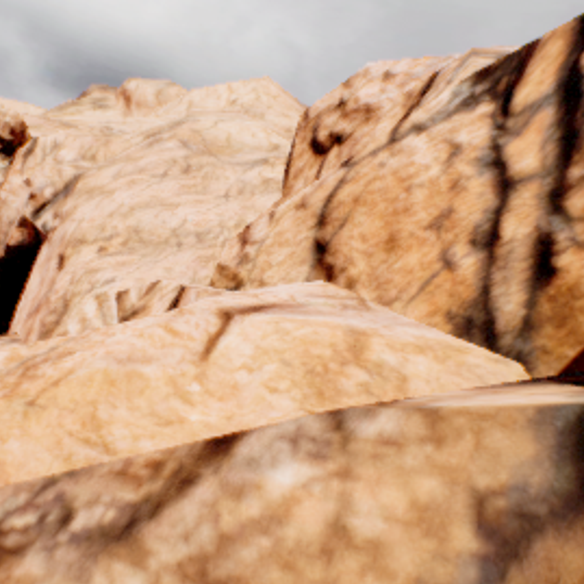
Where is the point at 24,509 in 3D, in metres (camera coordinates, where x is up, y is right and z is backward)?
(-1.36, -1.68, -4.22)

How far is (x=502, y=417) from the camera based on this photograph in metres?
3.55

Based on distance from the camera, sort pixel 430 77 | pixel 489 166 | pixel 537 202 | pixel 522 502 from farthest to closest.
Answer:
1. pixel 430 77
2. pixel 489 166
3. pixel 537 202
4. pixel 522 502

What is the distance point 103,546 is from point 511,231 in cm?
874

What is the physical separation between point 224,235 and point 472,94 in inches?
307

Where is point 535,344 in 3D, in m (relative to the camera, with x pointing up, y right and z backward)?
(-0.70, 3.24, -9.72)

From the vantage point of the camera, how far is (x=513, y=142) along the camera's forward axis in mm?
12137

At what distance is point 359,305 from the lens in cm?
1238

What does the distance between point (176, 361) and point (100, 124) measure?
22.2m

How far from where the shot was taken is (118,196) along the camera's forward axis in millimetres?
20843

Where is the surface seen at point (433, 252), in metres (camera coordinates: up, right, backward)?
(0.66, 2.32, -11.94)

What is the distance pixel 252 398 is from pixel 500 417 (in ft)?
21.1

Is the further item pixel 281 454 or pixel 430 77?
pixel 430 77

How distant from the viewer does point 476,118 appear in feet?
43.3

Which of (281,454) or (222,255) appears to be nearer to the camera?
(281,454)

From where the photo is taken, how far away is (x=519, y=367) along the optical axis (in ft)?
31.9

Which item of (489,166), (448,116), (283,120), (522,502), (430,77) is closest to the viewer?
(522,502)

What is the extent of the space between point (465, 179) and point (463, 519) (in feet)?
32.0

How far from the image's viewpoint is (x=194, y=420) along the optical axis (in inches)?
373

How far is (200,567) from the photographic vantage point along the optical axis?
360 cm

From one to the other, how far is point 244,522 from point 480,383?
6.50 metres

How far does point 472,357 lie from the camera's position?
9.95 metres

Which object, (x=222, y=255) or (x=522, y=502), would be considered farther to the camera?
(x=222, y=255)
